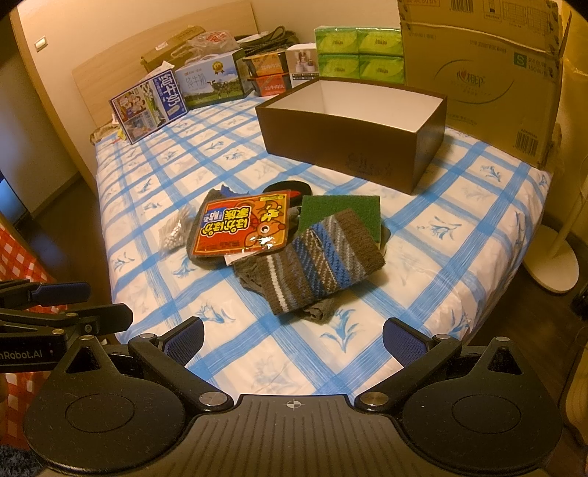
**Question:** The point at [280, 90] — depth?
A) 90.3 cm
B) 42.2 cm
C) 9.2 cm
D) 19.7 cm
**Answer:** A) 90.3 cm

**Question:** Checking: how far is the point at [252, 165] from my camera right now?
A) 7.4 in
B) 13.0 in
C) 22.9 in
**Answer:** C) 22.9 in

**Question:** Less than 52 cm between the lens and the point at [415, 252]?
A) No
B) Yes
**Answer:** B) Yes

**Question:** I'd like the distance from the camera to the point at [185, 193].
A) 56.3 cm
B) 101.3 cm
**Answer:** A) 56.3 cm

